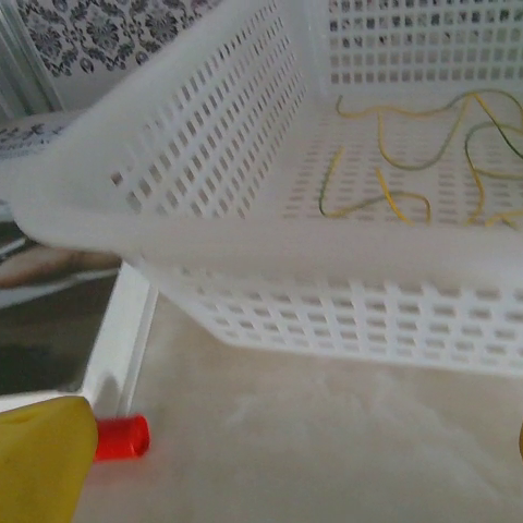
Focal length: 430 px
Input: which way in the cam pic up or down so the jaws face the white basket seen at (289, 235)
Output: Up
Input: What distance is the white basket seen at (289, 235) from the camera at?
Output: Roughly 9.9 cm
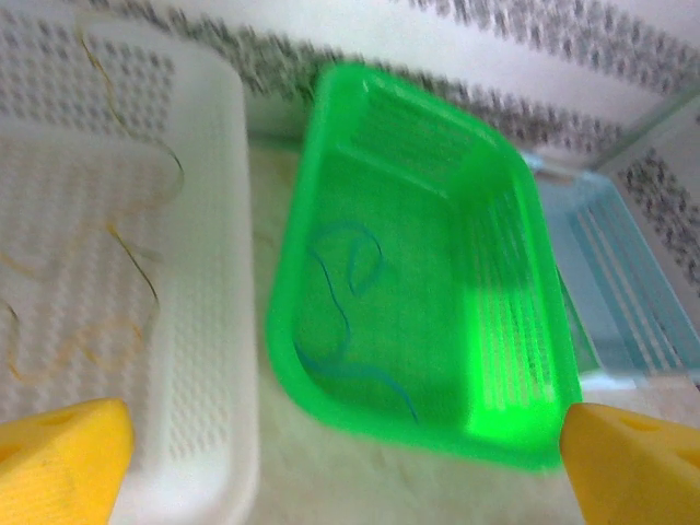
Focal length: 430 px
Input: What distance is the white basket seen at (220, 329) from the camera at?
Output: Roughly 25.3 cm
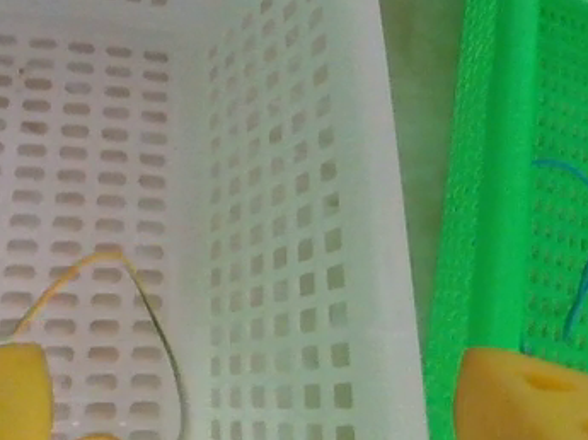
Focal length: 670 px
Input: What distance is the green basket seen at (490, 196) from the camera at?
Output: Roughly 20.7 cm
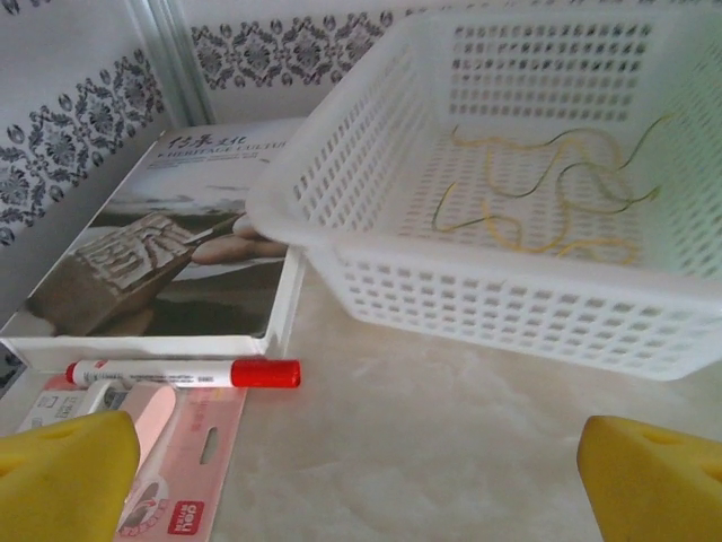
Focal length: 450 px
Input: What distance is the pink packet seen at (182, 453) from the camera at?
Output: Roughly 23.4 cm
